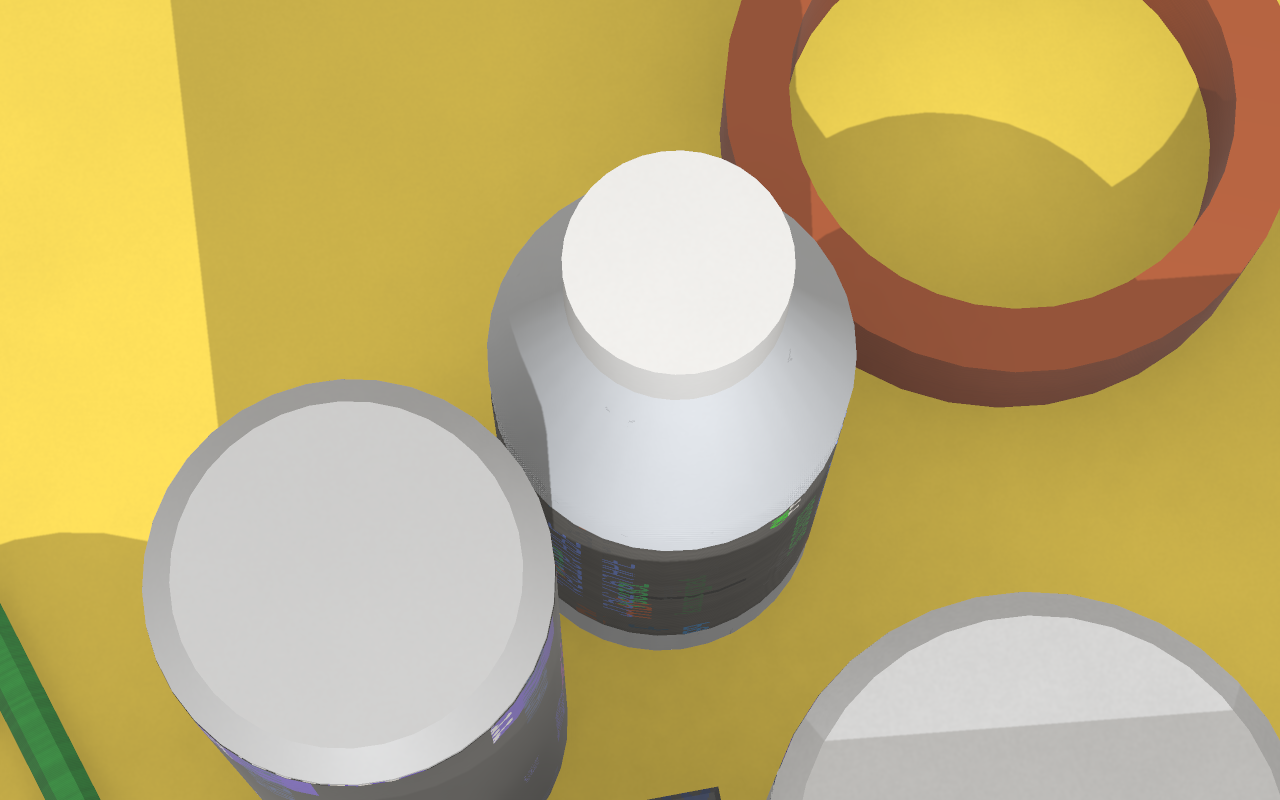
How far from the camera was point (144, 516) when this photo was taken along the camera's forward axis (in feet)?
1.758

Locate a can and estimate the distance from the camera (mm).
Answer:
[362,601], 397 mm

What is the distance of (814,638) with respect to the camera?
532mm

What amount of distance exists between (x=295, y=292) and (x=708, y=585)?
4.27 inches

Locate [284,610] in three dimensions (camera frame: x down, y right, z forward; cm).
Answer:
(2.7, -4.5, 39.6)

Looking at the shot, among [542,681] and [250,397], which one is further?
[250,397]

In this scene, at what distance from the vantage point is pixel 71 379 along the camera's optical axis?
0.542 m

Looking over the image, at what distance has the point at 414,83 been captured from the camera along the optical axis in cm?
55.6

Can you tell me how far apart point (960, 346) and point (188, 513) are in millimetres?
166

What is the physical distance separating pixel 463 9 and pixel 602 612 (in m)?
0.120

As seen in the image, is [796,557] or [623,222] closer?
[623,222]

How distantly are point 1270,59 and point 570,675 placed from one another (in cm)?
15.9

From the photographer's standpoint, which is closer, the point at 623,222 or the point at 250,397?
the point at 623,222

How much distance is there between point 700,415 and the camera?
41.7 cm

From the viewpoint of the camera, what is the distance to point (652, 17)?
22.02 inches

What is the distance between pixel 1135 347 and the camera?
1.707 ft

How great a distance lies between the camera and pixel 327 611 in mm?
396

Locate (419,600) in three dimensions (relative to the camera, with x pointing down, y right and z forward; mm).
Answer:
(25, -28, 397)
